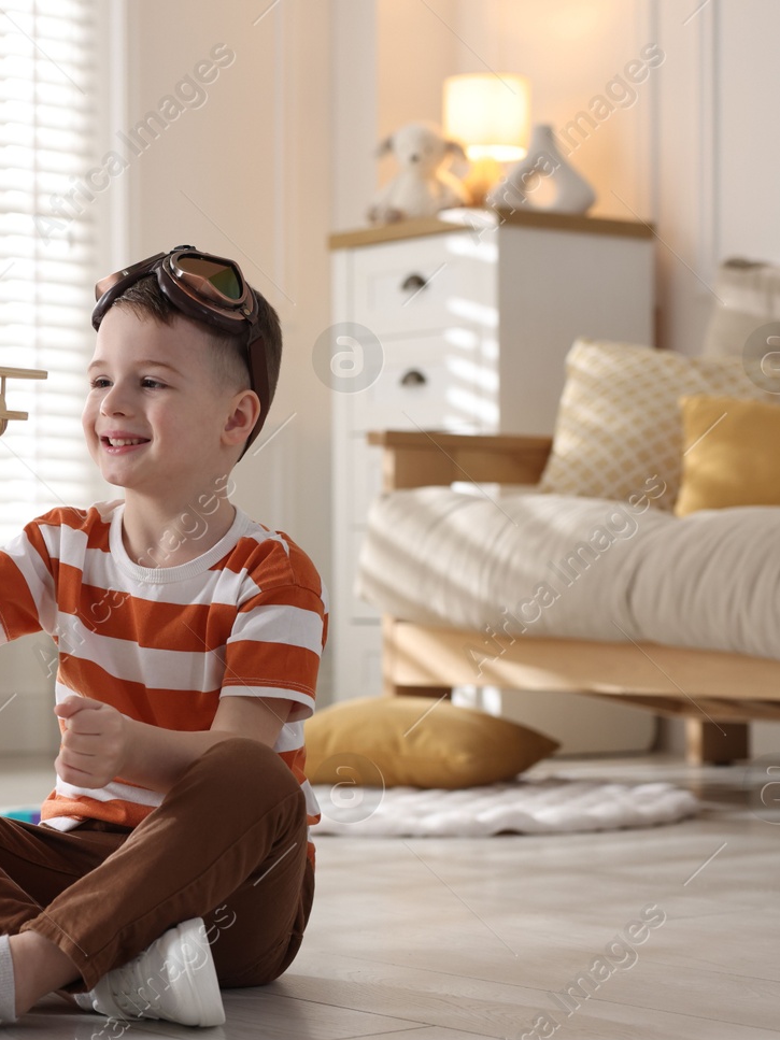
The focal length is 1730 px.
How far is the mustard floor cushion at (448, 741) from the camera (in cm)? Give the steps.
Edge pixels: (305, 741), (558, 743)
Real size ≈ 39.0 cm
Size in the image = sqrt((558 - 305)^2 + (743 - 741)^2) = 253 px
Distance from the camera = focal length * real size / size in the image = 1730 * 39.0 / 253 = 266.7 cm
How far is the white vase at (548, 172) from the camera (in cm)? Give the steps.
Edge pixels: (486, 197), (595, 197)
Real size ≈ 22.4 cm
Size in the image = 595 - 486 = 109 px
Distance from the camera = focal length * real size / size in the image = 1730 * 22.4 / 109 = 355.5 cm
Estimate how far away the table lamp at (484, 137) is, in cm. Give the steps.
Edge pixels: (482, 72), (482, 205)
Real size ≈ 28.2 cm
Size in the image = 205 - 72 = 133 px
Distance from the camera = focal length * real size / size in the image = 1730 * 28.2 / 133 = 366.8 cm
